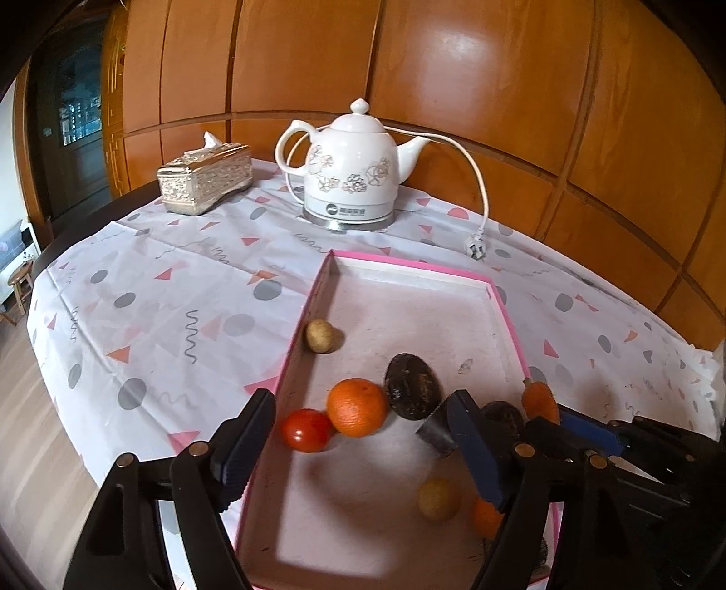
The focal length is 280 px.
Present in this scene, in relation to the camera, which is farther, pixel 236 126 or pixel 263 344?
pixel 236 126

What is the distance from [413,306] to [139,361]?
0.27 meters

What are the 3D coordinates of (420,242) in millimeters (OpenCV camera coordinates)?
(80, -97, 355)

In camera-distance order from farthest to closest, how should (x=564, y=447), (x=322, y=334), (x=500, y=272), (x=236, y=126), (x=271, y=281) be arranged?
(x=236, y=126) → (x=500, y=272) → (x=271, y=281) → (x=322, y=334) → (x=564, y=447)

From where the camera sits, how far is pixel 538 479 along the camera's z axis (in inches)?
2.20

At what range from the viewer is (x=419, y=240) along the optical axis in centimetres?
38.6

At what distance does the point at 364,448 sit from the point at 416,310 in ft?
0.49

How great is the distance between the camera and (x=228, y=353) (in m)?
0.21

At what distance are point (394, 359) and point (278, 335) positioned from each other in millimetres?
105

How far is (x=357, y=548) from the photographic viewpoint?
0.12 m

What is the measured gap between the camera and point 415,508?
0.454 feet

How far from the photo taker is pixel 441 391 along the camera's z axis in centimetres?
20.6

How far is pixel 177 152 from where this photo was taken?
0.63 metres

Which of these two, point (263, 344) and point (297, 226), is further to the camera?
point (297, 226)

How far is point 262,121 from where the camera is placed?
500 mm

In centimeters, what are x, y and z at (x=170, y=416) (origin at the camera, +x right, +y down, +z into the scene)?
(-13.7, 7.2, 15.8)

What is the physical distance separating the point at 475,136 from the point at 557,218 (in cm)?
21.1

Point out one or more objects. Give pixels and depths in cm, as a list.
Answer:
- white electric kettle [354, 172]: 33.4 cm
- pink-rimmed tray [320, 290]: 26.3 cm
- small tan fruit [319, 335]: 20.8 cm
- red tomato [306, 430]: 14.9 cm
- carrot [540, 402]: 12.9 cm
- silver tissue box [204, 181]: 38.2 cm
